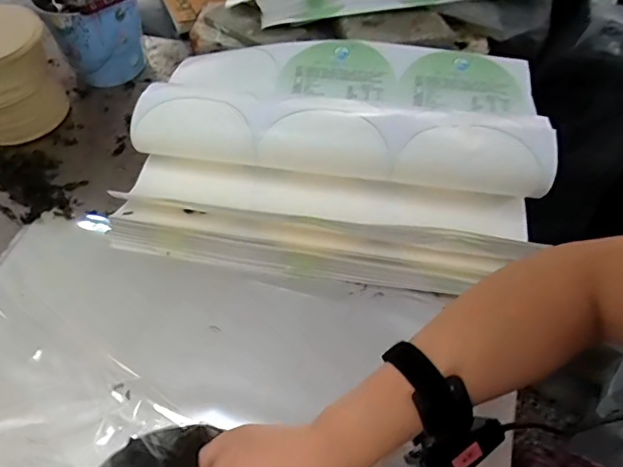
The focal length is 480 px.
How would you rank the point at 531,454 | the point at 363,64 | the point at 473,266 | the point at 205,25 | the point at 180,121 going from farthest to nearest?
1. the point at 205,25
2. the point at 363,64
3. the point at 180,121
4. the point at 473,266
5. the point at 531,454

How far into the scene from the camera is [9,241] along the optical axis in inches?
22.84

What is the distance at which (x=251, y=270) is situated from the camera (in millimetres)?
551

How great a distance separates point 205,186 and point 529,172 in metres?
0.386

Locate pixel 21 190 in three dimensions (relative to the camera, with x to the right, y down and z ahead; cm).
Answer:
(-39.5, -5.8, 63.1)

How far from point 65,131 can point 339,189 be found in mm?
426

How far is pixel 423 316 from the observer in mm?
532

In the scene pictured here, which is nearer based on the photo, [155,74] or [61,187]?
[61,187]

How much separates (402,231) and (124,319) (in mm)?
324

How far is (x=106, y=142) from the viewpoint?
691 mm

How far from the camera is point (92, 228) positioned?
57.3 centimetres

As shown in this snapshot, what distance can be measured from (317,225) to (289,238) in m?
0.035

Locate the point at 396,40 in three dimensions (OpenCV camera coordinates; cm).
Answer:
(11.7, -26.7, 68.0)

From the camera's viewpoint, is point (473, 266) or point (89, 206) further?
point (89, 206)

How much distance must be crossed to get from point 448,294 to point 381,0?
0.433m

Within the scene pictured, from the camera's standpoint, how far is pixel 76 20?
64.7cm

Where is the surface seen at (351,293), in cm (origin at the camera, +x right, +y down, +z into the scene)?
(4.4, 6.6, 53.9)

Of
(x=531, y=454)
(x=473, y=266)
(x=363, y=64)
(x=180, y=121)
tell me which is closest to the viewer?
(x=531, y=454)

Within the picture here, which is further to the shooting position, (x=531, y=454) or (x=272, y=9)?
(x=272, y=9)

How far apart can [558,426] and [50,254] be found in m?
1.179

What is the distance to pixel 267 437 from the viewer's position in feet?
1.150

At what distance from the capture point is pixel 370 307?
1.761 ft

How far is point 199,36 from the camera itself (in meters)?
0.747
